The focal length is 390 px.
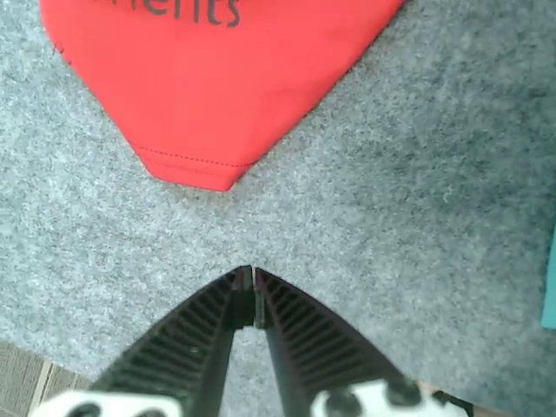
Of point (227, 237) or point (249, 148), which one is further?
point (227, 237)

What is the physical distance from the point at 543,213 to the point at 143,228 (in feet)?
0.67

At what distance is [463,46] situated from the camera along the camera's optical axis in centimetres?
17.9

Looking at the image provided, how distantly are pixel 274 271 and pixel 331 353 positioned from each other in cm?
12.5

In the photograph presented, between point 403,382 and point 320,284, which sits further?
point 320,284

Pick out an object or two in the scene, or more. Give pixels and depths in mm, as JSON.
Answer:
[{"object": "red shirt", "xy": [218, 78], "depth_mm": 181}, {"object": "bare grey felt table cover", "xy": [408, 200], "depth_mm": 195}]

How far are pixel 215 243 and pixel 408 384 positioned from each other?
0.497 feet

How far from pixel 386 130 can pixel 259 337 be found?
0.13 m

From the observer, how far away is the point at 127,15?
0.18m

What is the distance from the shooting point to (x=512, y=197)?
7.38 inches

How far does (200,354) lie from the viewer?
9.0 centimetres

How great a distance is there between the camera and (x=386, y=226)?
0.20m

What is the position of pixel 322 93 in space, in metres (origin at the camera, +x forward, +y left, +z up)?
(0.182, -0.021, 0.054)

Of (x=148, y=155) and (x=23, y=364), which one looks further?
(x=23, y=364)

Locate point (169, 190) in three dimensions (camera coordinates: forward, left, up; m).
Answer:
(0.215, 0.059, 0.010)

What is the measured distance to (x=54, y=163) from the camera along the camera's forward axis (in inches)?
8.77

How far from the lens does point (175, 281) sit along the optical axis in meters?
0.23

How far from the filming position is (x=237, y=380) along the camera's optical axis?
0.756 feet
